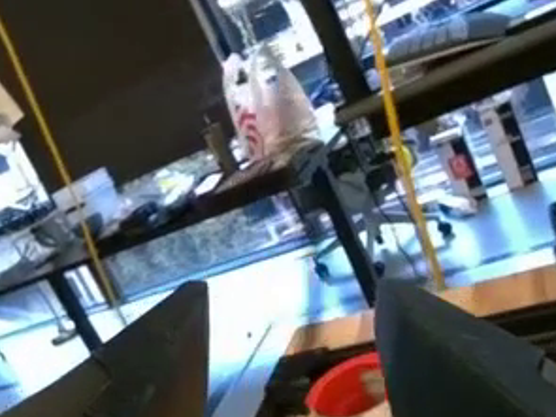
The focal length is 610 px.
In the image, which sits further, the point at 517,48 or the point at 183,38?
the point at 183,38

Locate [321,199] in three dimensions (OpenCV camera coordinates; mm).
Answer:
(146, -33, 2163)

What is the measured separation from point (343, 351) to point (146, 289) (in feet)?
10.79

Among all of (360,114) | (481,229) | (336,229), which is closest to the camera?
(360,114)

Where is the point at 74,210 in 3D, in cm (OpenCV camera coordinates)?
(-87.5, 0.8, 254.6)

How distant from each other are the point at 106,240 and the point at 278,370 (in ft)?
5.26

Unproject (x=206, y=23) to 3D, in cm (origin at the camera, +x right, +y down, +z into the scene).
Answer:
(-39.3, -99.7, 326.5)

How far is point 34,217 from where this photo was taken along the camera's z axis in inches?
110.66

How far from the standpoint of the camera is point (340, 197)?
2161mm

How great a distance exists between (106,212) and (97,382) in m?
2.51

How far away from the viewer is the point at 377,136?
953mm

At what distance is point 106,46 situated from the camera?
3.36 m

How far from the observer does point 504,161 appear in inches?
120.94

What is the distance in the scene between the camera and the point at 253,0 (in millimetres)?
3301

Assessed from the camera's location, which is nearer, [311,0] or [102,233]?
[311,0]

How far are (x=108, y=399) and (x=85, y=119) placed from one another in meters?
3.64

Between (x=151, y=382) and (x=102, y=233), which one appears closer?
(x=151, y=382)

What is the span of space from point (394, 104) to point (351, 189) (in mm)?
1718

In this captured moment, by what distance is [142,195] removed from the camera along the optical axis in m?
2.52

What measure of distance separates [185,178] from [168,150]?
3.235 ft

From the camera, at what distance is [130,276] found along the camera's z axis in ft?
12.46

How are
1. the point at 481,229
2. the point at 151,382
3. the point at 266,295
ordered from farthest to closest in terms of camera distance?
the point at 266,295 → the point at 481,229 → the point at 151,382

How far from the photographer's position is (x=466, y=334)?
0.268 ft
